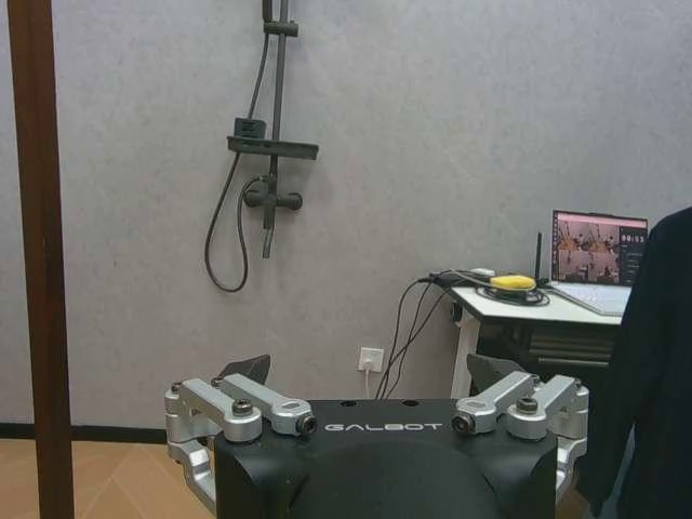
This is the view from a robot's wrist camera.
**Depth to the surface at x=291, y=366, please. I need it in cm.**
about 156.3 cm

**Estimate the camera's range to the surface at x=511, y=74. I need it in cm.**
about 141.6 cm

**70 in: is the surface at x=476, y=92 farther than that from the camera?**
no

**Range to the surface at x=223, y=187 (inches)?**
about 56.3 in

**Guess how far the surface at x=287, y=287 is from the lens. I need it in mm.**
about 1508 mm

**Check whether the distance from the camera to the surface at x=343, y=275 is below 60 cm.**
no

